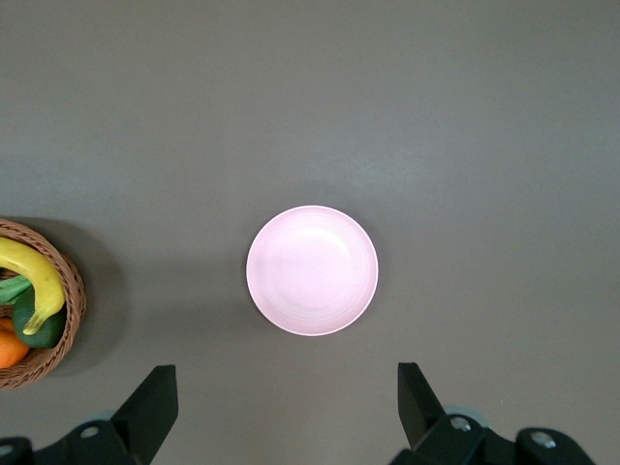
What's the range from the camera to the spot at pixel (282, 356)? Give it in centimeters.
59.4cm
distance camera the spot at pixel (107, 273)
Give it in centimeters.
58.3cm
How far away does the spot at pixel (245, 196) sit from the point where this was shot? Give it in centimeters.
57.5cm
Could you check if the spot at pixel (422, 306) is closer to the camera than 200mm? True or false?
false
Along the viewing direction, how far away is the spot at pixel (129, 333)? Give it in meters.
0.590m
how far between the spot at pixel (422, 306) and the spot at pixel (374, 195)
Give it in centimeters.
19.1cm
